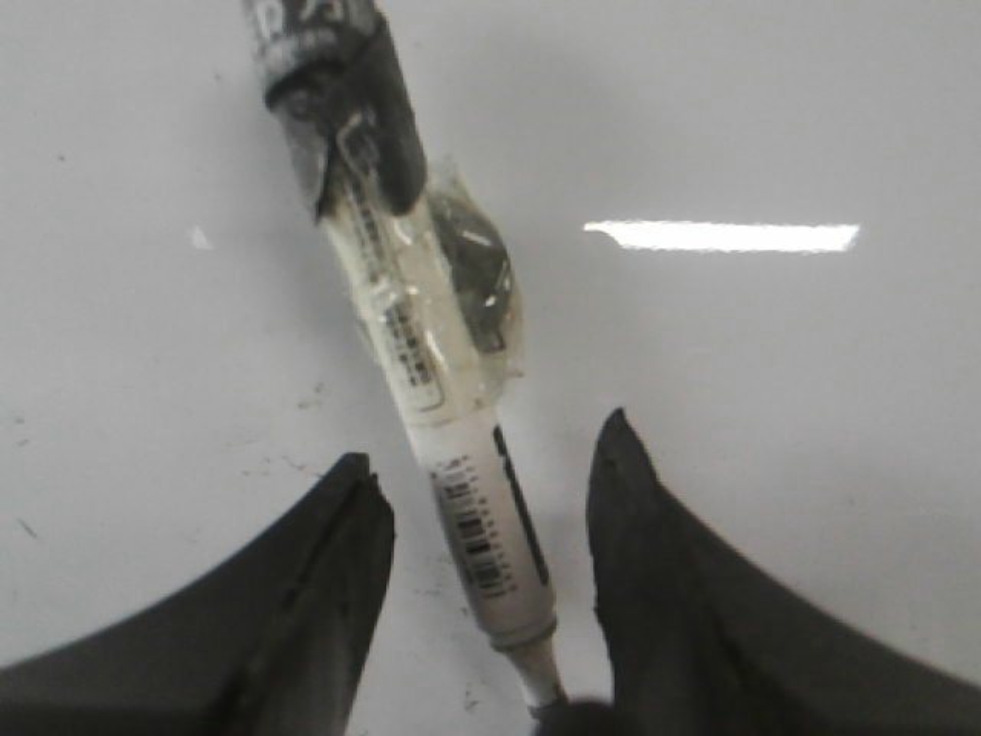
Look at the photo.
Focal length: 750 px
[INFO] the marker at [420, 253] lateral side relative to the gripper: left
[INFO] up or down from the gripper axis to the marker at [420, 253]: up
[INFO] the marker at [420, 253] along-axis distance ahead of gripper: 1.4cm
